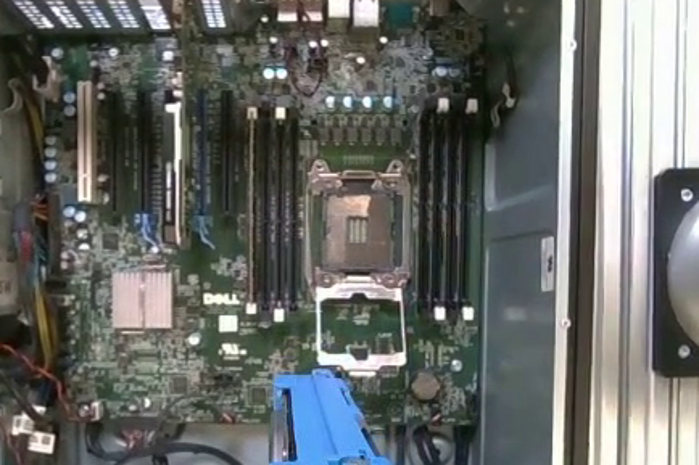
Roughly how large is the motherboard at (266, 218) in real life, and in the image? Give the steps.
Actual size ≈ 31.3 cm
Endpoints: (51, 217), (478, 220)
Size in the image = √((478 - 51)² + (220 - 217)²) = 427 px
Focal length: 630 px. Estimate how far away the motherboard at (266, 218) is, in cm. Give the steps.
Depth = focal length · actual size / size in the image = 630 · 31.3 / 427 = 46.2 cm
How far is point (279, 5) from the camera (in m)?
0.440
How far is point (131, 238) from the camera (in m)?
0.466
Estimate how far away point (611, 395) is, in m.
0.494
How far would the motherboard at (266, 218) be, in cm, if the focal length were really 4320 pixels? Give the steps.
Depth = focal length · actual size / size in the image = 4320 · 31.3 / 427 = 316.7 cm
